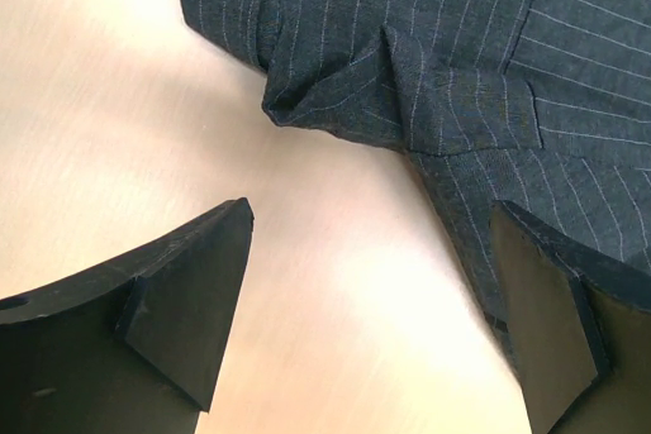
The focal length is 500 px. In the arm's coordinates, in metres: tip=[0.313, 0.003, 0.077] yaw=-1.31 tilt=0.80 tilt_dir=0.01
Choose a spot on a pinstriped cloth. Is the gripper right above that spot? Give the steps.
Pinstriped cloth: pixel (550, 22)
Where the gripper would land: (338, 178)
Error right in the picture ≈ 0.092 m
Error up in the picture ≈ 0.065 m
Picture right, in the arm's axes = (cos(yaw), sin(yaw)) = (cos(-1.31), sin(-1.31)) = (0.258, -0.966)
Picture up, in the arm's axes = (-sin(yaw), cos(yaw)) = (0.966, 0.258)
Move = error right * picture right + error up * picture up = 0.092 * (0.258, -0.966) + 0.065 * (0.966, 0.258) = (0.087, -0.072) m
Goal = tip + move = (0.313, 0.003) + (0.087, -0.072) = (0.400, -0.069) m
Length of the move = sqrt(0.087^2 + (-0.072)^2) = 0.113 m
Lined up (within 0.02 m)? 0.113 >= 0.02, so no
